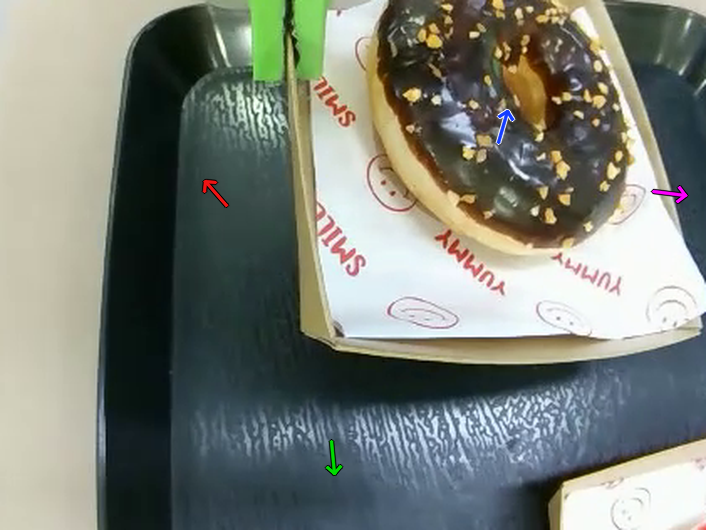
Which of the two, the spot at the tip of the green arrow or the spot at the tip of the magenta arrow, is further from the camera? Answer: The spot at the tip of the magenta arrow
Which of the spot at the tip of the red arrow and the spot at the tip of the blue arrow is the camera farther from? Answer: The spot at the tip of the red arrow
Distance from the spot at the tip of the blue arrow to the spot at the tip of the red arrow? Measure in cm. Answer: Approx. 13cm
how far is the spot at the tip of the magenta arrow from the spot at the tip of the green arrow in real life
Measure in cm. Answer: Approx. 19cm
